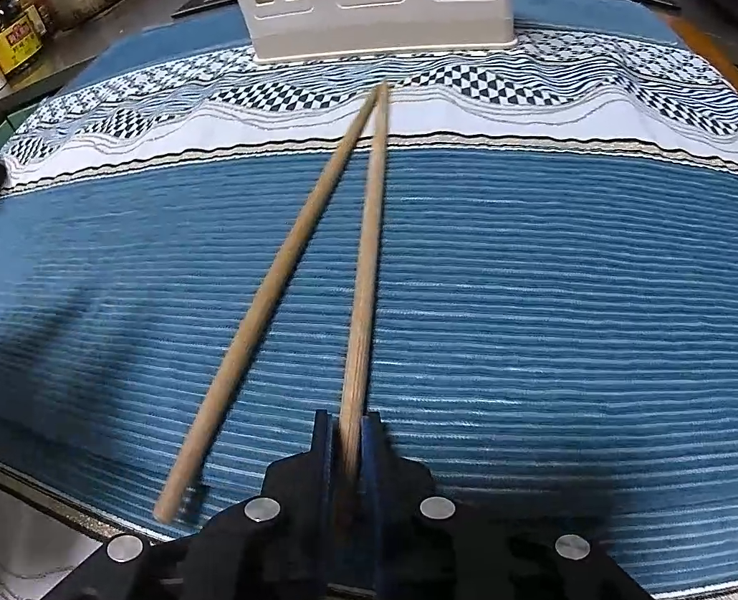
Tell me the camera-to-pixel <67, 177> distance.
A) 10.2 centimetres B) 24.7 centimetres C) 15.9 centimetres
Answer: B)
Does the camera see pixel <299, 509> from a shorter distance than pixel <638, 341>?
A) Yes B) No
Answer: A)
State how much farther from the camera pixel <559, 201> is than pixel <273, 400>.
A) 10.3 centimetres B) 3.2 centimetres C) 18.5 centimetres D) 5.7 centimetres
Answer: B)
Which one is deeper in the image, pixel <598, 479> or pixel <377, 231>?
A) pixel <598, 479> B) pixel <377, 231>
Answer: B)
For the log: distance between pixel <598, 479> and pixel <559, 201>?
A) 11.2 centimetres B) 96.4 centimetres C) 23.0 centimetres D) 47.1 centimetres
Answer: A)
